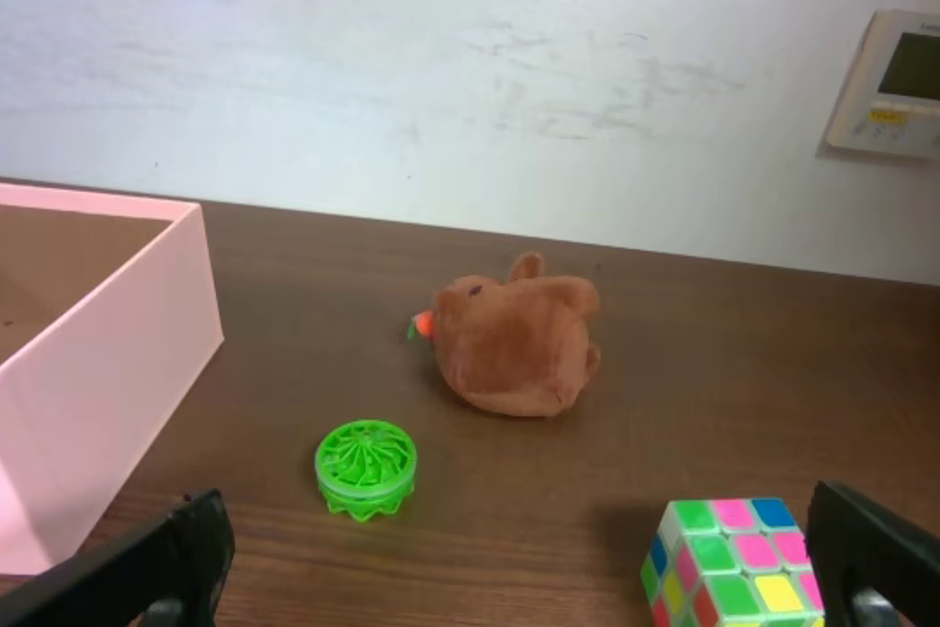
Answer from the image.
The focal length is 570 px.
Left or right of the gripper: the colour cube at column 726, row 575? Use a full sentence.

Relative to the gripper, the colour cube at column 726, row 575 is on the right.

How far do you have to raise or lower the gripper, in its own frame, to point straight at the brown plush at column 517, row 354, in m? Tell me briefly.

It's 0.094 m down.

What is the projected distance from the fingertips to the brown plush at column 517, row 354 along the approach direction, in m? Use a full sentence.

To be level with the brown plush at column 517, row 354, the gripper must still advance 0.227 m.

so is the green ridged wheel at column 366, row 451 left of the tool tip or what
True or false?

true

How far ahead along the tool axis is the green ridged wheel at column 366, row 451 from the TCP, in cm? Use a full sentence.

Looking down the gripper's axis, the fingertips are behind the green ridged wheel at column 366, row 451 by 16.8 cm.

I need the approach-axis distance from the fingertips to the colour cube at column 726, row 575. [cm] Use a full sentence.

In the gripper's forward direction, the gap from the tips to the colour cube at column 726, row 575 measures 8.8 cm.

